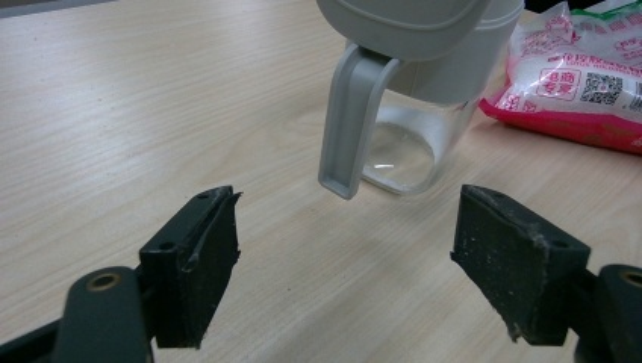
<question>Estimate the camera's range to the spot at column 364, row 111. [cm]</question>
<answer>13.7</answer>
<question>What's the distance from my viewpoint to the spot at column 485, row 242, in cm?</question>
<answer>8.1</answer>
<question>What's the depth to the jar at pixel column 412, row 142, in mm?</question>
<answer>240</answer>
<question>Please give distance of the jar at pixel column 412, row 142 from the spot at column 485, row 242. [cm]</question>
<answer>16.7</answer>
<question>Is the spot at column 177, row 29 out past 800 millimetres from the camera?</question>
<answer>no</answer>
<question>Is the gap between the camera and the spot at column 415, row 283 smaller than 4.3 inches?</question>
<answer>no</answer>
